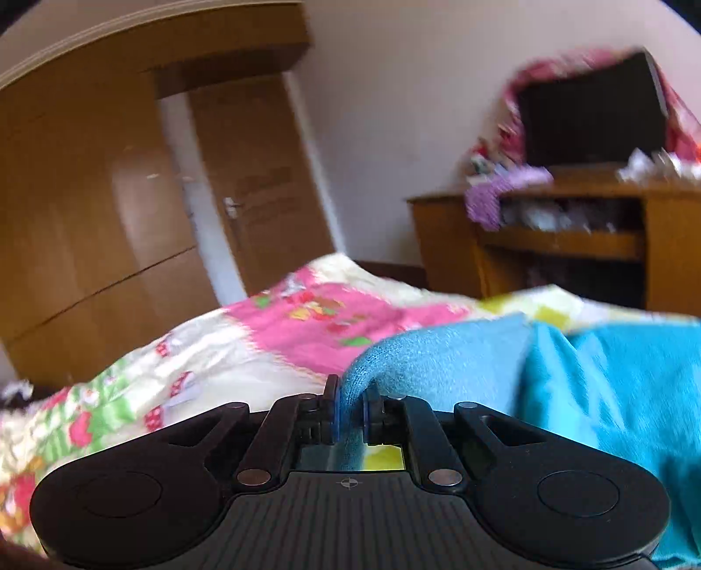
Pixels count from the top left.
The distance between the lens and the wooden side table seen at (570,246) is 73.0 cm.
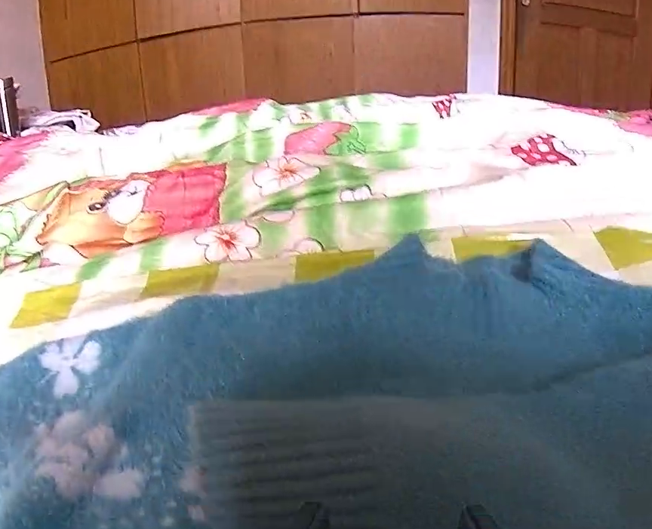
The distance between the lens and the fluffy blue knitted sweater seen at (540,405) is 22.2 cm.
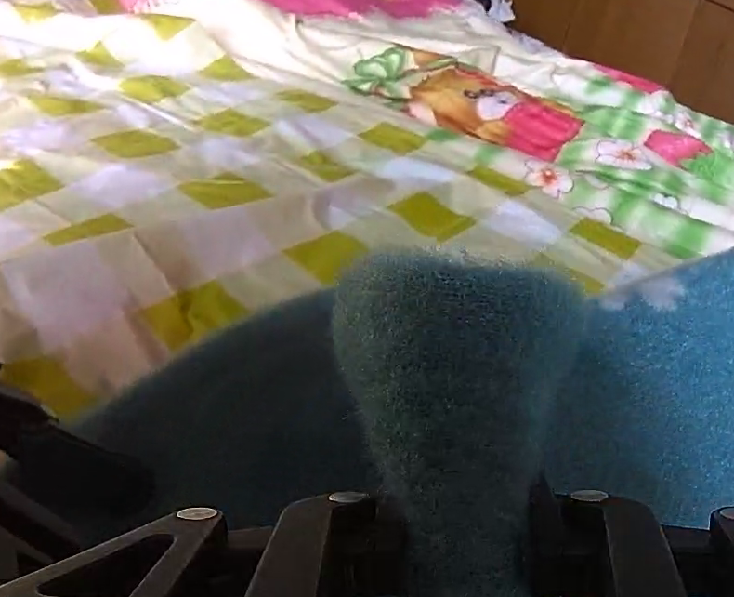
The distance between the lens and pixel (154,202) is 44.3 cm.
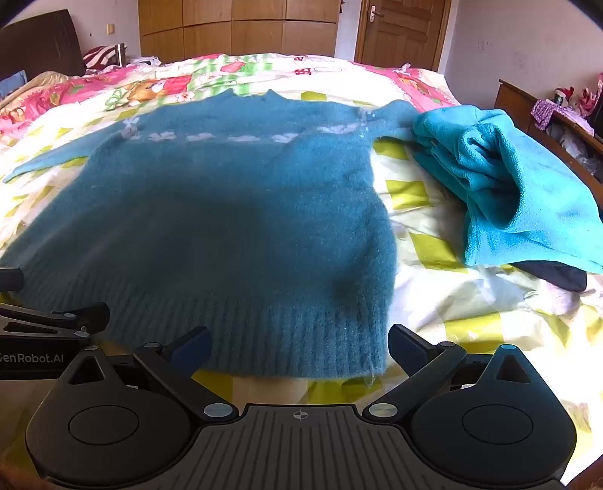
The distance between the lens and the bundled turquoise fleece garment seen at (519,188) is 16.7 cm.
